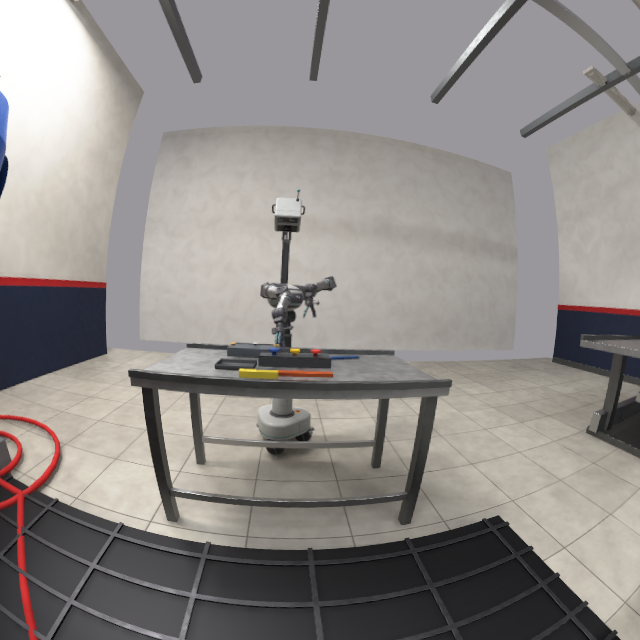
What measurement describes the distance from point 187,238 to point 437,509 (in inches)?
261.92

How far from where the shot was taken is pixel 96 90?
2528 mm

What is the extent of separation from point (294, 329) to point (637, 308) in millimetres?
7247

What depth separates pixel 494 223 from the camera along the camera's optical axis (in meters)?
6.679

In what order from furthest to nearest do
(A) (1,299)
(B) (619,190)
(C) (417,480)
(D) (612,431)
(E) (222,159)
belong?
(E) (222,159) → (B) (619,190) → (A) (1,299) → (D) (612,431) → (C) (417,480)

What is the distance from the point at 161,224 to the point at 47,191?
11.747 ft

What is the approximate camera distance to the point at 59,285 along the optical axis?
2.902 meters

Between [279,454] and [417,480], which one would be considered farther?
[279,454]

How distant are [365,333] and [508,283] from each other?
14.656 ft

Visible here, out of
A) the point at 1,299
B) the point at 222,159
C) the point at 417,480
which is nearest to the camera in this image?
the point at 417,480

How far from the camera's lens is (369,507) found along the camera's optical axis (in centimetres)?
133.2

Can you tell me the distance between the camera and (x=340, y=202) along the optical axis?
6.244 meters

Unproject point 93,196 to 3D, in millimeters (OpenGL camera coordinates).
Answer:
(-3730, 2034, -3399)

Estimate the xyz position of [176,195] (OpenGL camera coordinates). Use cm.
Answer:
(-342.1, 296.8, -583.9)

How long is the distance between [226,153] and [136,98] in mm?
2633

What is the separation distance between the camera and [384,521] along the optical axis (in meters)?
1.208

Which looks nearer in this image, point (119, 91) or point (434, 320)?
point (119, 91)

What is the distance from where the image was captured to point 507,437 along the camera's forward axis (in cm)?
203.2

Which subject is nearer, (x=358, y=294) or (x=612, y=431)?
(x=612, y=431)

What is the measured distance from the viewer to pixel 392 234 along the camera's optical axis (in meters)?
6.419

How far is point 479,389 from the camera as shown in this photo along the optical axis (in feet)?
11.471

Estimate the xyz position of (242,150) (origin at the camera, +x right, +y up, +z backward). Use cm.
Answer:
(-185.8, 406.3, -591.0)

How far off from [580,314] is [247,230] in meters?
7.665
